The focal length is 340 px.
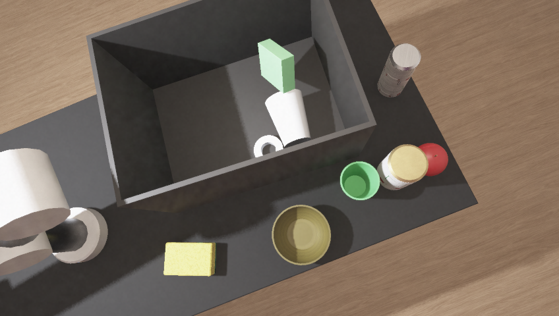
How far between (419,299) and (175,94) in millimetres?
1237

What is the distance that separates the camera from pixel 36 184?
43.9cm

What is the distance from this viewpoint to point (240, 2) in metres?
0.589

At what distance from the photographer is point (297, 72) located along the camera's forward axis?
747 mm

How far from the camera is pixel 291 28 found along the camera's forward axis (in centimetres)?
70.8

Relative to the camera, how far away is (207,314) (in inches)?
57.05

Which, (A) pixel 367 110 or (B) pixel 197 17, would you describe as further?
(B) pixel 197 17

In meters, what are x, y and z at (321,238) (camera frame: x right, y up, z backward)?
(0.082, -0.158, -0.661)

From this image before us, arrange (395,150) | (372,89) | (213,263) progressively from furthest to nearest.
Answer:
1. (372,89)
2. (213,263)
3. (395,150)

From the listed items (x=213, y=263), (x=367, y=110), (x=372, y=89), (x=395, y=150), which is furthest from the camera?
(x=372, y=89)

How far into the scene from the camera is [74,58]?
1785 millimetres

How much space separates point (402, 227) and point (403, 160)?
0.165 meters

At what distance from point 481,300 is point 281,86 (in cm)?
127.7

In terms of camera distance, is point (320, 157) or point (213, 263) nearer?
point (320, 157)

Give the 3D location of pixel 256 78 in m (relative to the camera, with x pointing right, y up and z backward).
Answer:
(-0.051, 0.179, -0.755)

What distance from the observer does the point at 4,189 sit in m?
0.420

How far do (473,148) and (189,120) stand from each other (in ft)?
4.152

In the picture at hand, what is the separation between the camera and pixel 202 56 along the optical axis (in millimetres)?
709

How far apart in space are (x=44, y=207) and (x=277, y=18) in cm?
50.5

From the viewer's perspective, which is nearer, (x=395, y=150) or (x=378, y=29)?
(x=395, y=150)

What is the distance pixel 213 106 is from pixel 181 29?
0.616ft

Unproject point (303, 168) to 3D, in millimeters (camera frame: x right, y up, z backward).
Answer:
(46, -20, -644)

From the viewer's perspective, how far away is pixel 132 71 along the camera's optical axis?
0.689 metres
